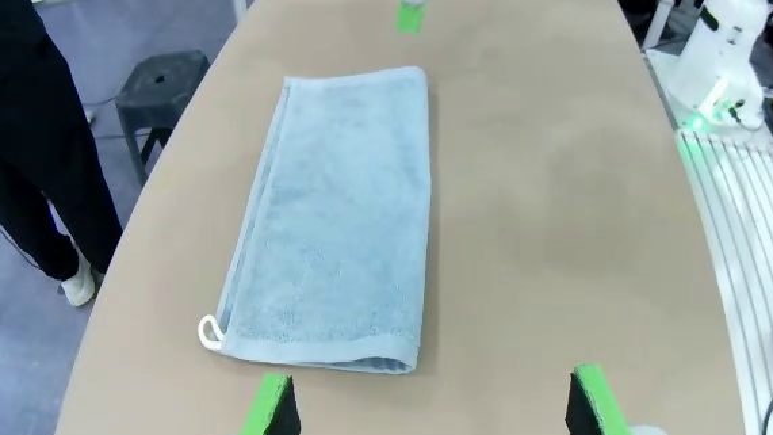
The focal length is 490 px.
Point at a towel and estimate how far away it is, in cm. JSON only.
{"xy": [322, 292], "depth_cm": 40.6}
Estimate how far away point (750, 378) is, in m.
0.53
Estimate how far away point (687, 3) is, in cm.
210.7
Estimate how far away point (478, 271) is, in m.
0.43
